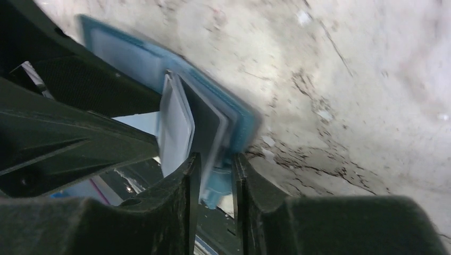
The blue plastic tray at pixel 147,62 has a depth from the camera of 171 millimetres.
